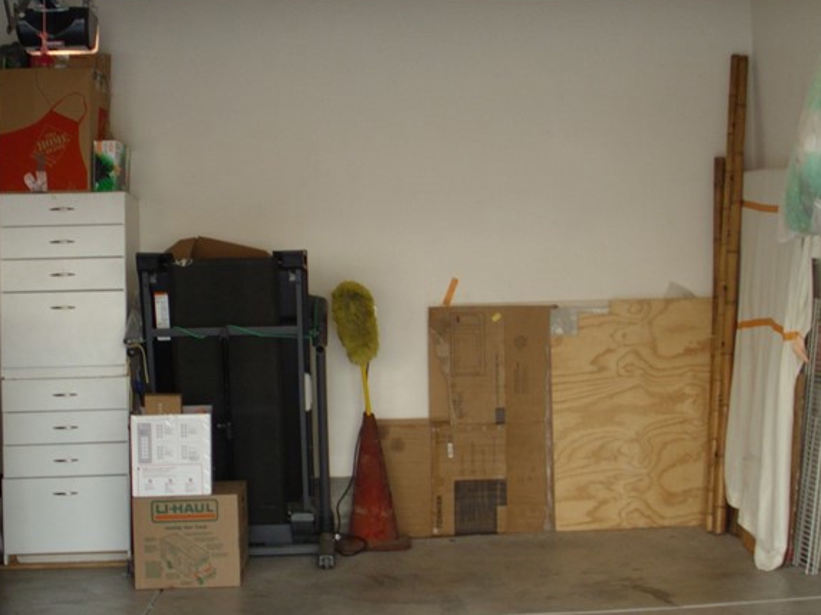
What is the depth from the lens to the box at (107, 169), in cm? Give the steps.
Opposite edges: (110, 139), (110, 192)
Real size across the view ≈ 26.1 cm
Size in the image = 192 − 139 = 53 px
Focal length ≈ 1610 px
Distance from the camera = focal length × real size / size in the image = 1610 × 26.1 / 53 = 792.8 cm
